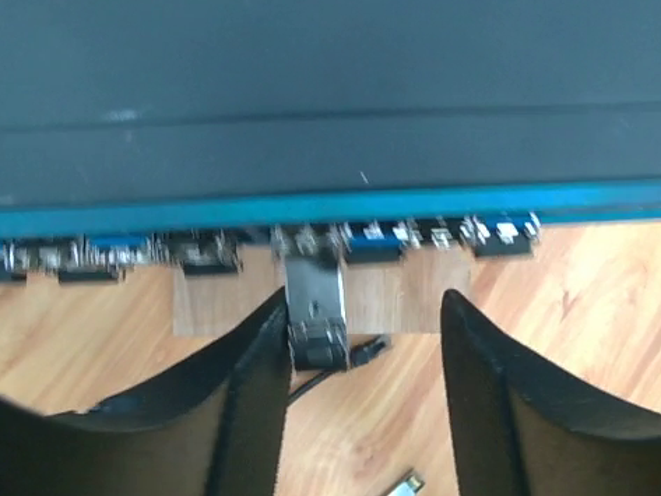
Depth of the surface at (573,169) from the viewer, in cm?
10.6 cm
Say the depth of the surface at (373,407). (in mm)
413 mm
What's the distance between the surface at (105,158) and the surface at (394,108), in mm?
57 mm
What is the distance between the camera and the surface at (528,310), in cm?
41.5 cm
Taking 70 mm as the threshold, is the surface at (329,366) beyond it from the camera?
yes
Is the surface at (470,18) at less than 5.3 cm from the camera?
no
